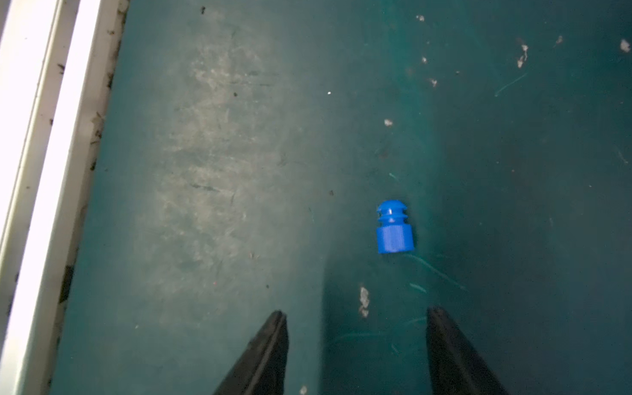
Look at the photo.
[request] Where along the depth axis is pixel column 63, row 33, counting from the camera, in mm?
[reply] 148 mm
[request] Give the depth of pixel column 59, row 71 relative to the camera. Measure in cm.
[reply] 14.7 cm
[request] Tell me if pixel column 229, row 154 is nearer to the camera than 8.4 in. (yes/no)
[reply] yes
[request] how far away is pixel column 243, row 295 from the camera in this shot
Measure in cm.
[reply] 13.8 cm
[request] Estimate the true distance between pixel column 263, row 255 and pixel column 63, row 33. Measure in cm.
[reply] 13.8 cm
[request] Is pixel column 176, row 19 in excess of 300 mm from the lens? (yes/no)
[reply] no
